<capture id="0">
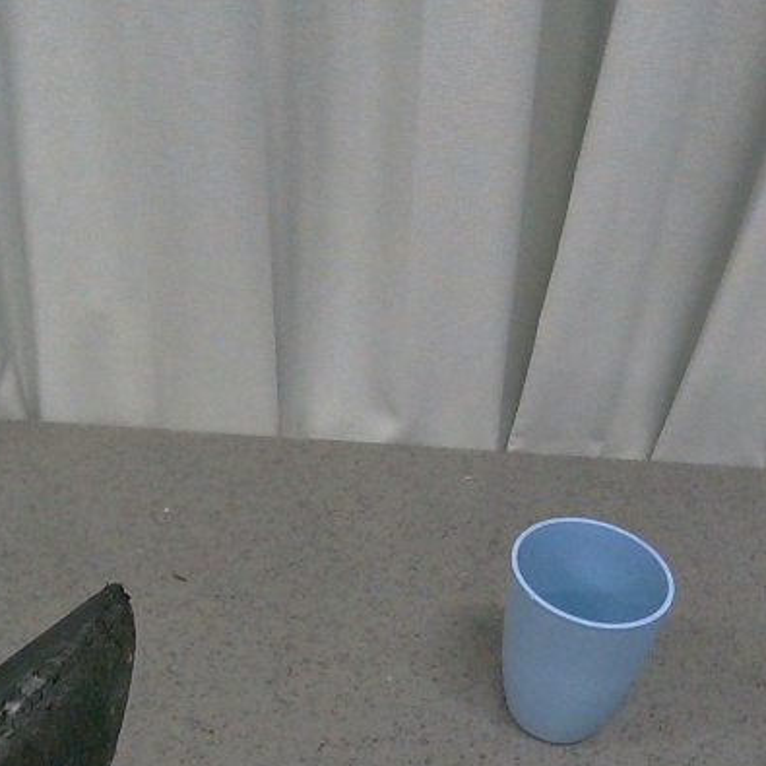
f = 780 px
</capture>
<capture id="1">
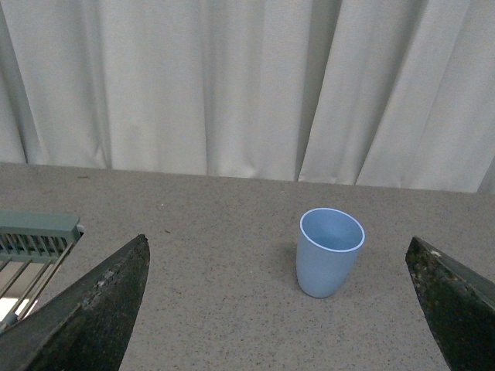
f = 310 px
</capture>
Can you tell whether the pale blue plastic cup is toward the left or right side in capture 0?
right
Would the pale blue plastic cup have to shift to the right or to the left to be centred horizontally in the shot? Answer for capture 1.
left
